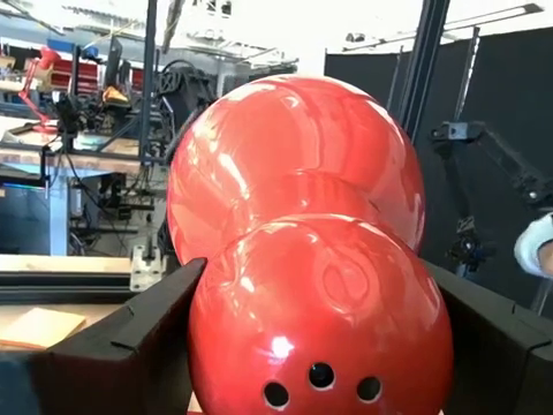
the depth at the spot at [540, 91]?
Close to 1890 millimetres.
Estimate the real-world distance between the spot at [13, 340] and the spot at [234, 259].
524 millimetres or so.
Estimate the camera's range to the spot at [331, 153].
It's roughly 112 millimetres from the lens.
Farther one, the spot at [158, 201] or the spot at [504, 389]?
The spot at [158, 201] is further.
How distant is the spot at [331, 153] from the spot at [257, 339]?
approx 63 millimetres
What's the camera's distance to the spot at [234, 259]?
Close to 80 millimetres.
